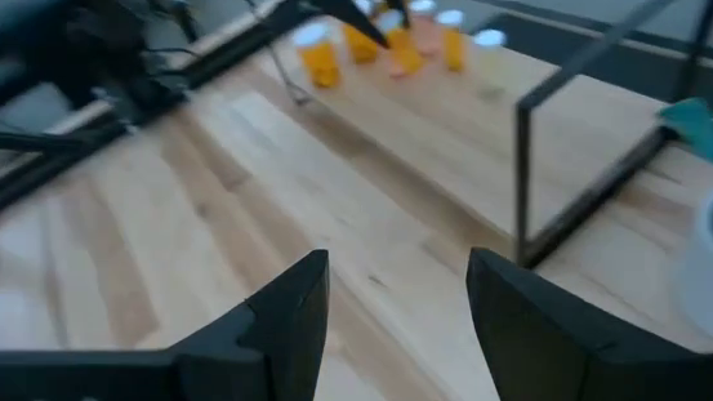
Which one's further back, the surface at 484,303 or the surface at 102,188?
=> the surface at 102,188
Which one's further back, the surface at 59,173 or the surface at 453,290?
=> the surface at 59,173
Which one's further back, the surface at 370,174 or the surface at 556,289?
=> the surface at 370,174
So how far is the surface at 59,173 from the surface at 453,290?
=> 66.4cm
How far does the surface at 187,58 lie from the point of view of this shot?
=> 77.4cm
